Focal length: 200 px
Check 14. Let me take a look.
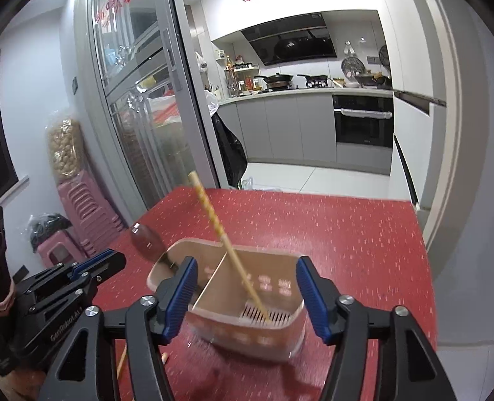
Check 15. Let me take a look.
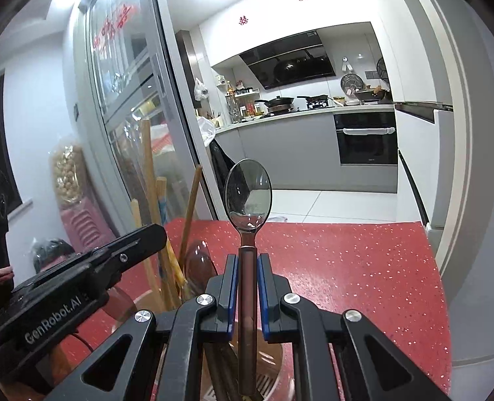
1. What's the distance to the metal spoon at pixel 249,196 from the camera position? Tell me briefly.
Maybe 135 mm.
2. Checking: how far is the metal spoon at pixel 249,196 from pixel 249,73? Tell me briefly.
Estimated: 2597 mm.
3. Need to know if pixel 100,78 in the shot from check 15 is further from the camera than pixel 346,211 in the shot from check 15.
No.
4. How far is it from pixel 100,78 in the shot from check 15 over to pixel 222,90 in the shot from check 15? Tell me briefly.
Looks like 1712 mm.
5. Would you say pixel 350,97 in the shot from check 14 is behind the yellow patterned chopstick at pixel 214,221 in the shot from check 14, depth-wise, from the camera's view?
Yes.
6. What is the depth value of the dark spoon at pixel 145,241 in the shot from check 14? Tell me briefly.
Roughly 193 mm.
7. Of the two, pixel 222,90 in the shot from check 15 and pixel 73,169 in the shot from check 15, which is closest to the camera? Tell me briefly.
The closer one is pixel 73,169 in the shot from check 15.
